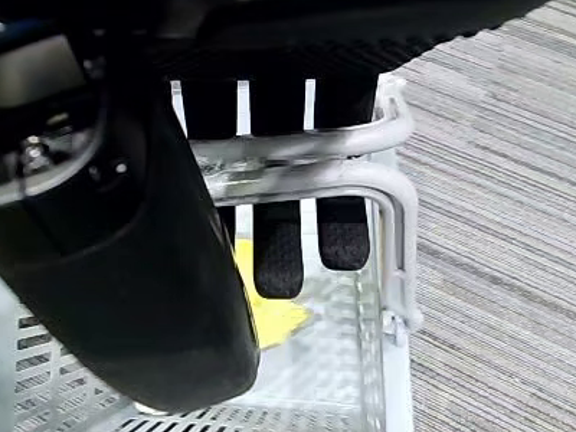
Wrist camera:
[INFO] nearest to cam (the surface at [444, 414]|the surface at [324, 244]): the surface at [324, 244]
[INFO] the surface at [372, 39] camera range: 6cm
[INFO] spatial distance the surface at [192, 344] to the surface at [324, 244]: 7cm
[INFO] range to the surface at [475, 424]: 57cm
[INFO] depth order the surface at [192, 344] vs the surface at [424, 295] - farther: the surface at [424, 295]
